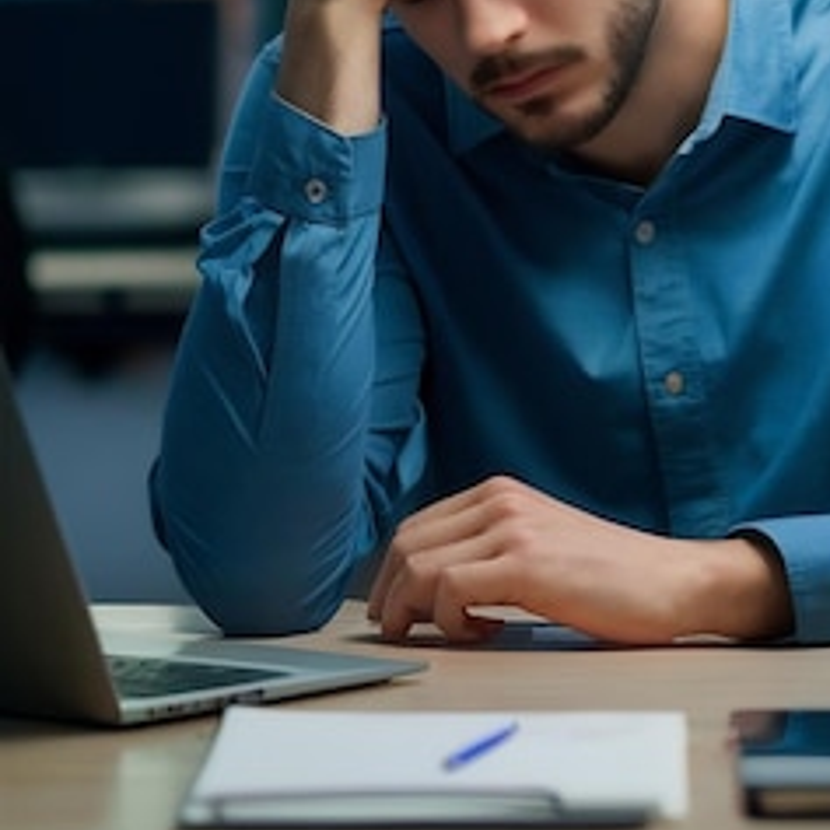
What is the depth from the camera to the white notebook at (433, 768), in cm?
205.2
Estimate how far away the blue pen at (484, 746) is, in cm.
209.5
